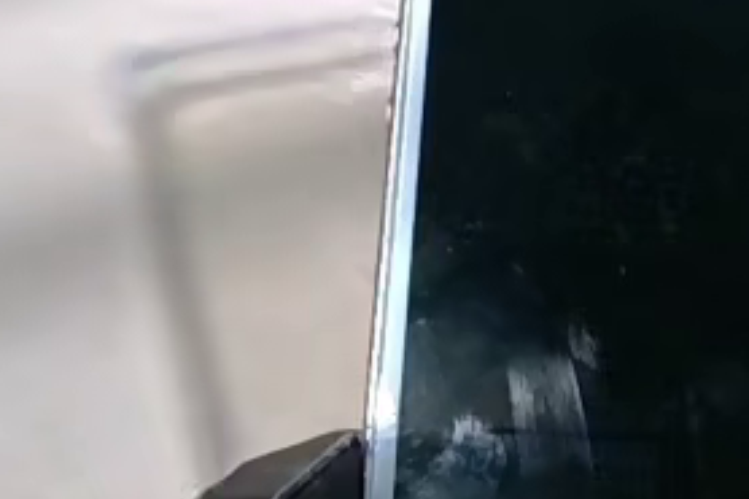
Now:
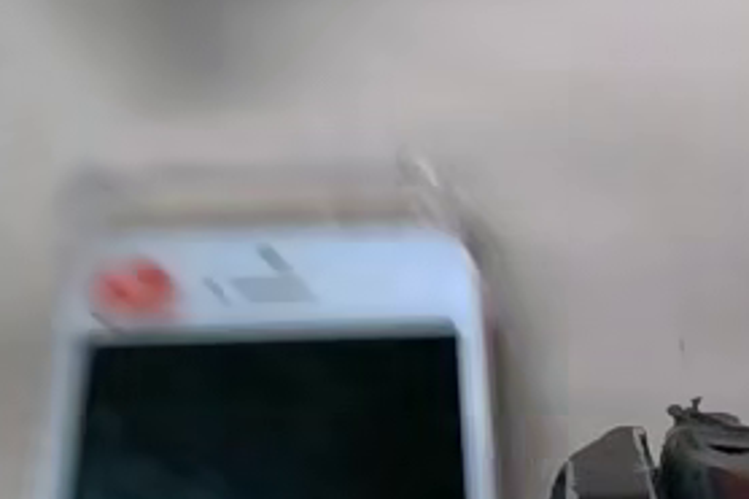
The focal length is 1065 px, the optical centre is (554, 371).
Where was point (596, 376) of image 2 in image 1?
hidden
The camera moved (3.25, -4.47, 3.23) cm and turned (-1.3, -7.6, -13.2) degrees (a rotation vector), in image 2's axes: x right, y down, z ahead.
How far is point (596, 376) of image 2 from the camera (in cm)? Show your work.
Match in image 1: hidden, so can't triangulate
Depth by eye ≈ 16.2 cm
